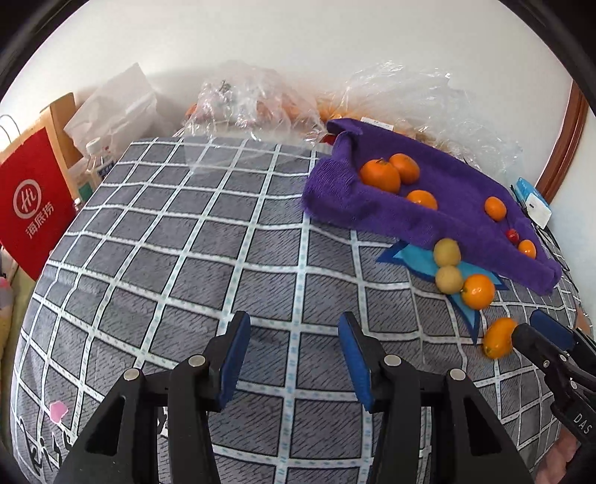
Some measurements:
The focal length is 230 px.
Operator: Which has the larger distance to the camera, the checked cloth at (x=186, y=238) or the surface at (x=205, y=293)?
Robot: the checked cloth at (x=186, y=238)
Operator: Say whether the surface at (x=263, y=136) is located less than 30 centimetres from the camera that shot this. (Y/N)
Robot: Y
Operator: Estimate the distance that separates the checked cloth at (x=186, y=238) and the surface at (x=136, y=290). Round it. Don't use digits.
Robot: six centimetres
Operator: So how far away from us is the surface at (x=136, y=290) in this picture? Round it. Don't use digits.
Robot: thirteen centimetres
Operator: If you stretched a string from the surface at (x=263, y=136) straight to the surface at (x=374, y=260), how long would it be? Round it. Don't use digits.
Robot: twenty centimetres
